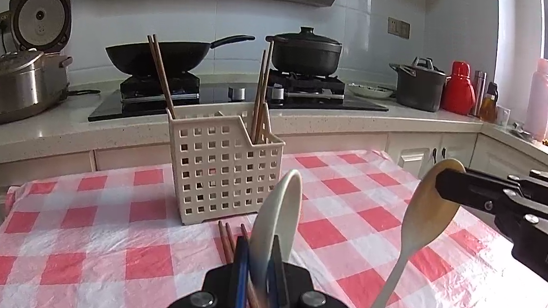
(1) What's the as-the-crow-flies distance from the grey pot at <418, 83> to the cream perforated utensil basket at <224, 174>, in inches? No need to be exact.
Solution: 34
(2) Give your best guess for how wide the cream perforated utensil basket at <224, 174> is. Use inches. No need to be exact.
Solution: 6
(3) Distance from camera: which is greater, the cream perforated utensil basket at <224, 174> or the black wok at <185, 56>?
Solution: black wok
